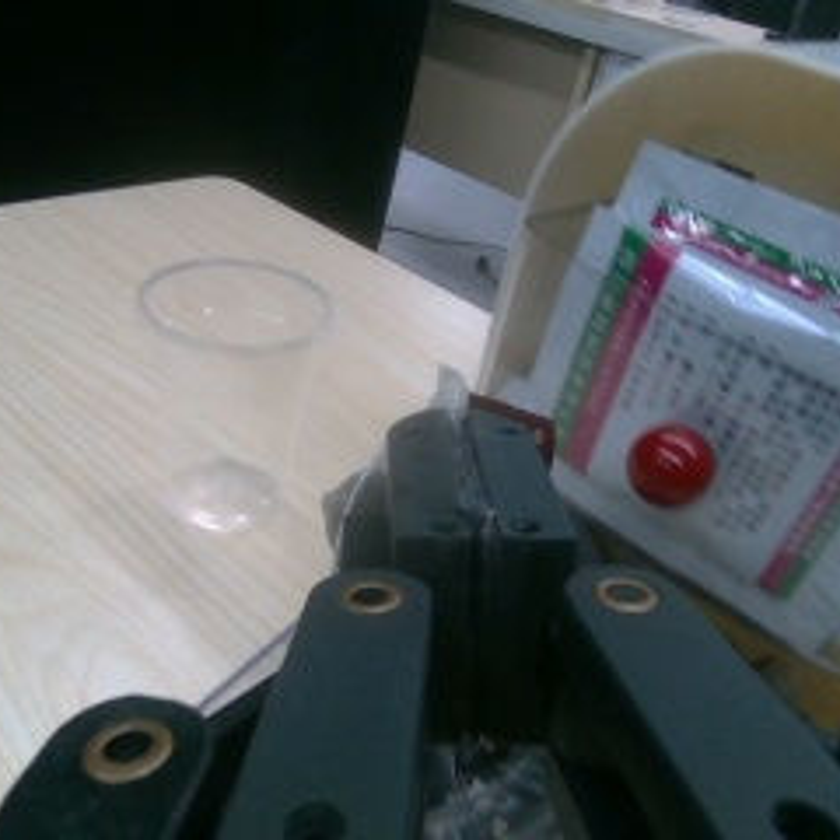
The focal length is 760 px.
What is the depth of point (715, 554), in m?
0.167
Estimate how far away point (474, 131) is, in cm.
172.1
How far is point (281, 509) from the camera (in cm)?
32.8
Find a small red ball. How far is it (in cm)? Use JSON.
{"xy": [673, 456], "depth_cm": 15.4}
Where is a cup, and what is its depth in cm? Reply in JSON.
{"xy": [236, 313], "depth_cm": 30.5}
